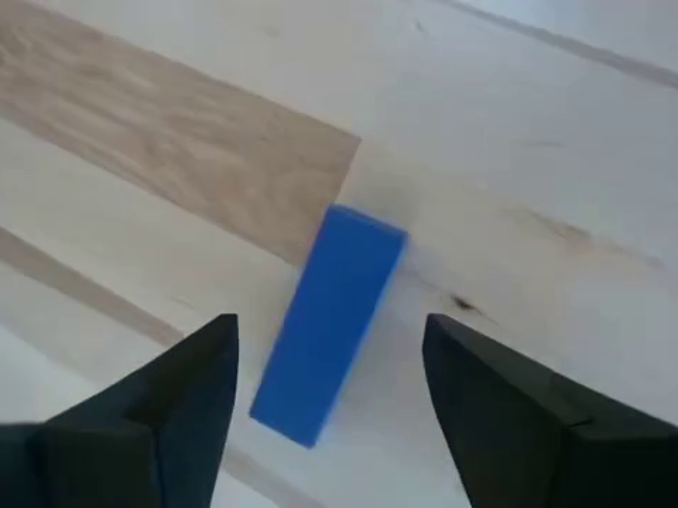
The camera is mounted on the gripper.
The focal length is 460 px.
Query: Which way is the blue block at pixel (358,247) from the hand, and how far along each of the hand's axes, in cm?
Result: right by 0.8, up by 1.2, forward by 2.7
